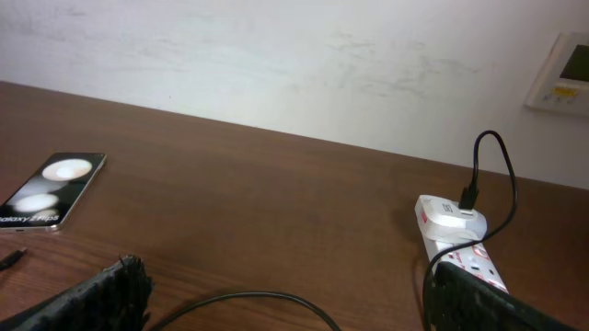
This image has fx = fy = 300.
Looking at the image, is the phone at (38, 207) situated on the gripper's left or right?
left
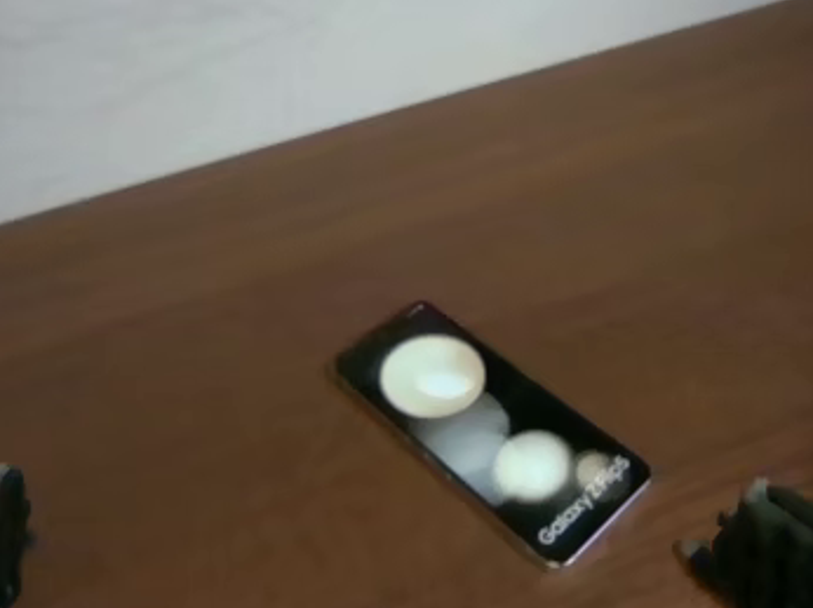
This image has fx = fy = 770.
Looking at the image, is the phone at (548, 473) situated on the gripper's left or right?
right
